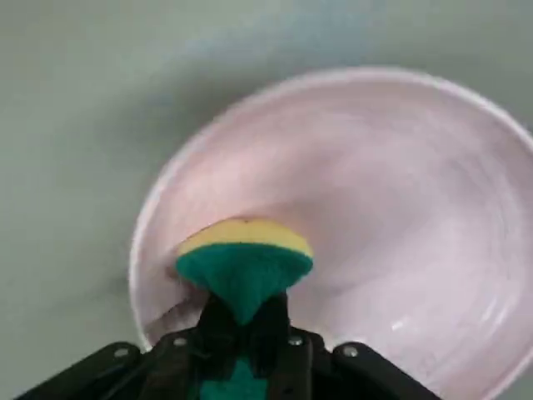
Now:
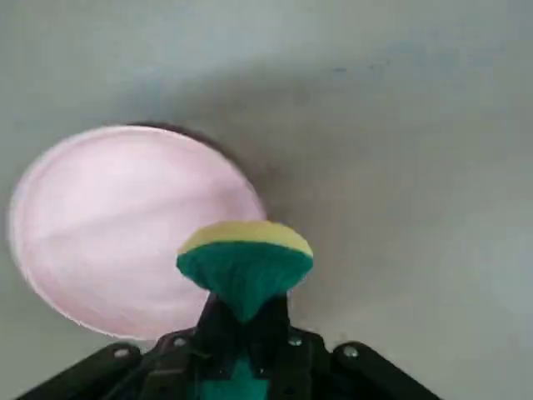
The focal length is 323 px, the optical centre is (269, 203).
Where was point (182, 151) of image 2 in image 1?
[412, 119]
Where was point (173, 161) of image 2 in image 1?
[390, 142]
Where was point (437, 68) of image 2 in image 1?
out of view
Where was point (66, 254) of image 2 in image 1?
hidden
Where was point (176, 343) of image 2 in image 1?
on the gripper
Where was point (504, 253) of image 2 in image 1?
out of view
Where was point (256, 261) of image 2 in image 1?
moved
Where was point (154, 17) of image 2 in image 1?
out of view
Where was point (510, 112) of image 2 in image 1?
out of view
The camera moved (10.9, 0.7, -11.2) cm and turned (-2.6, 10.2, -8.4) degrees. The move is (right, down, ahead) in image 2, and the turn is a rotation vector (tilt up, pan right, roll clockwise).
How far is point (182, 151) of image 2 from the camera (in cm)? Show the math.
Same point in image 1: (412, 119)
Lens distortion: small
Corrected for the turn = (412, 119) rotated by (2.6, -10.2, 8.4) degrees = (360, 126)
Shift in x = 360 − 182 = 178 px
Pixels from centre = 360 − 269 = 91 px
Depth = (focal length × move right − pixels from centre × move ahead) ÷ shift = (323 × 10.9 − 91 × (-11.2)) ÷ 178 = (3520.7 − (-1019.2)) ÷ 178 = 4539.9 ÷ 178 = 25.5 cm
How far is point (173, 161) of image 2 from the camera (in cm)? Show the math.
Same point in image 1: (390, 142)
Lens distortion: small
Corrected for the turn = (390, 142) rotated by (2.6, -10.2, 8.4) degrees = (337, 144)
Shift in x = 337 − 173 = 164 px
Pixels from centre = 337 − 269 = 68 px
Depth = (focal length × move right − pixels from centre × move ahead) ÷ shift = (323 × 10.9 − 68 × (-11.2)) ÷ 164 = (3520.7 − (-761.6)) ÷ 164 = 4282.3 ÷ 164 = 26.1 cm
